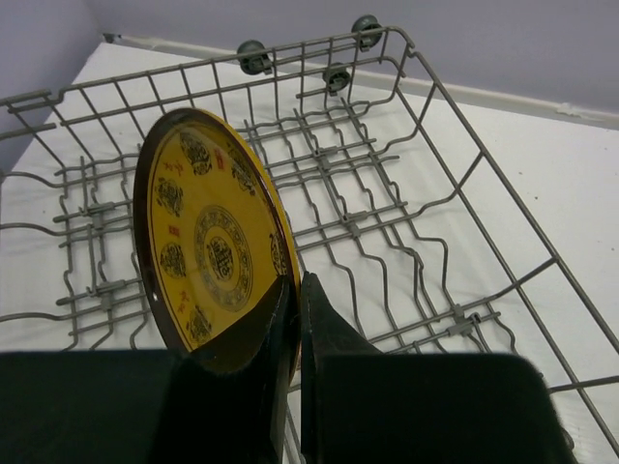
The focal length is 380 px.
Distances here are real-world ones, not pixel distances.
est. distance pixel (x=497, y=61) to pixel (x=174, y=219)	16 inches
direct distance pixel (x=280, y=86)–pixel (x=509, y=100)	11 inches
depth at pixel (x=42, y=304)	13 inches
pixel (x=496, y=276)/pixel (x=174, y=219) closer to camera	pixel (x=174, y=219)
